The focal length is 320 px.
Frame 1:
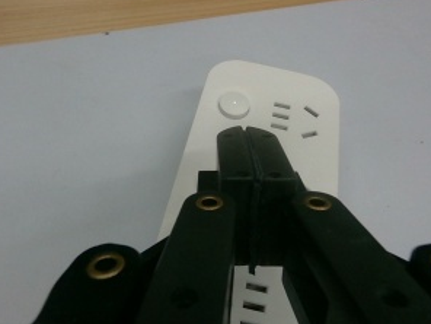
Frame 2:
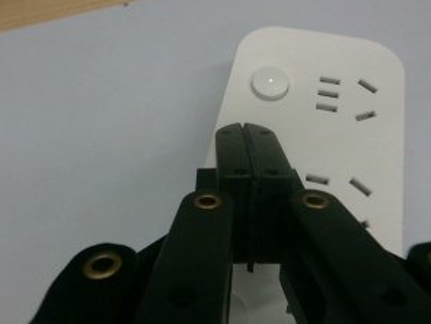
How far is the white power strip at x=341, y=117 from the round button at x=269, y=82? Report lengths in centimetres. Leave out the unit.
3.0

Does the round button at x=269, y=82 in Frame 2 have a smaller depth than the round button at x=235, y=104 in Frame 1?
Yes

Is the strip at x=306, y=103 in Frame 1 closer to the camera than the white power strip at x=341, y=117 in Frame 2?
No

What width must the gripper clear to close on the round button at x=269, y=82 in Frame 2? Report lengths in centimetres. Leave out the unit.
1.4

